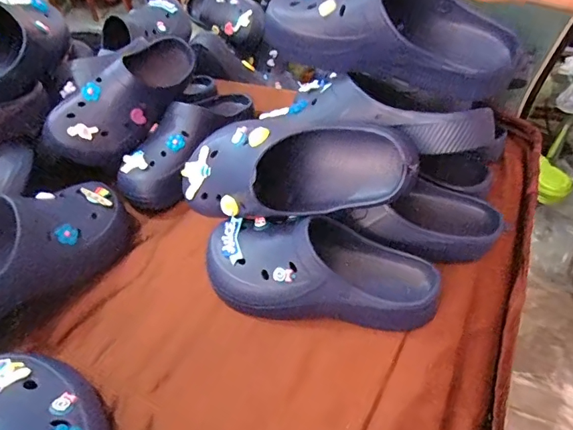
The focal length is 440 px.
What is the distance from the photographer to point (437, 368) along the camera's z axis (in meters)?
0.433

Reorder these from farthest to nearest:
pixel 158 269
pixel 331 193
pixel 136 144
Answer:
pixel 136 144 > pixel 158 269 > pixel 331 193

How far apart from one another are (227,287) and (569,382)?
3.079ft

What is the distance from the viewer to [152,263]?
0.567 m

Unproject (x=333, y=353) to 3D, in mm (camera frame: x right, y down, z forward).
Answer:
(48, 142, 452)

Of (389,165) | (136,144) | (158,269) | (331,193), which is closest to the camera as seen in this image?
(389,165)

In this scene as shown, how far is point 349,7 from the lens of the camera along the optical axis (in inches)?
17.95

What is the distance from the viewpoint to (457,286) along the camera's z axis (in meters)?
0.494

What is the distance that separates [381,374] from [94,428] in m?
0.266

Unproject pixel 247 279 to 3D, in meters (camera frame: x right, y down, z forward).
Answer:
(-0.043, 0.070, 0.480)

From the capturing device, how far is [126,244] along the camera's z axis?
579 mm

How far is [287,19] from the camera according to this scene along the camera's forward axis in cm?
49.5

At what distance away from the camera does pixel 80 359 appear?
467mm

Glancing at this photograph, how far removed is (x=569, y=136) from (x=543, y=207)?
1.554 feet

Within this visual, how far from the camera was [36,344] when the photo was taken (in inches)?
19.25

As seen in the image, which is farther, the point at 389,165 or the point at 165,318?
the point at 165,318

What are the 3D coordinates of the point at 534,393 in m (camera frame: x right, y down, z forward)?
(0.567, 0.408, 1.008)

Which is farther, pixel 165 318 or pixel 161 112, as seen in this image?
pixel 161 112

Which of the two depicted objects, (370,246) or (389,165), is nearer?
(389,165)

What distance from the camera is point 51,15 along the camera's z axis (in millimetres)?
747

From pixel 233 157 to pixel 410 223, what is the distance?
21.4 centimetres

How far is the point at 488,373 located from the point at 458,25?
0.363 m

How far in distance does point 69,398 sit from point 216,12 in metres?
1.030
